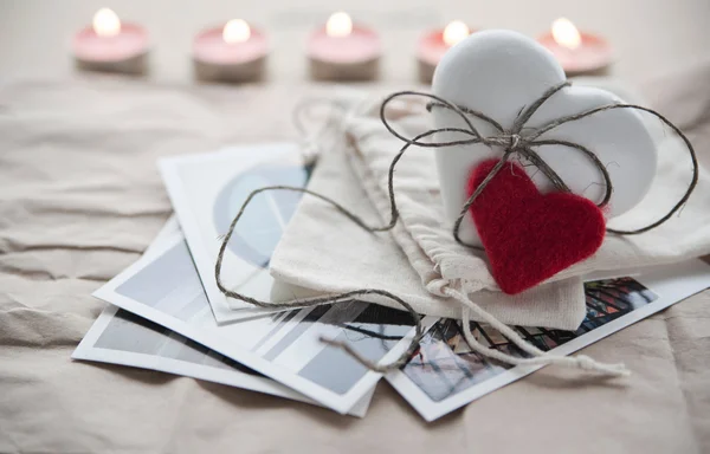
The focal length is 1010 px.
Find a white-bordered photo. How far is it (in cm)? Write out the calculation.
Location: (269, 333)
Edges: (110, 281), (394, 357)
Apparent span = sqrt((394 - 110)^2 + (357 - 281)^2) = 294 px
Real span: about 10.0 cm
Depth = focal length * real span / apparent span = 1010 * 10.0 / 294 = 34.4 cm
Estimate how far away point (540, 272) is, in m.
0.341
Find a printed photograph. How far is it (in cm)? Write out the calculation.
Location: (471, 368)
Edges: (407, 375), (649, 290)
Apparent span = sqrt((649 - 407)^2 + (375 - 290)^2) = 256 px
Real span: about 8.7 cm
Depth = focal length * real span / apparent span = 1010 * 8.7 / 256 = 34.3 cm
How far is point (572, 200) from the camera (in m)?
0.340
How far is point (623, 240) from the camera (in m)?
0.366
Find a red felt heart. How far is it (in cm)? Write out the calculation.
Location: (530, 227)
Edges: (468, 193), (587, 257)
Apparent span = sqrt((587 - 468)^2 + (257 - 193)^2) = 135 px
Real span: about 4.6 cm
Depth = focal length * real span / apparent span = 1010 * 4.6 / 135 = 34.4 cm
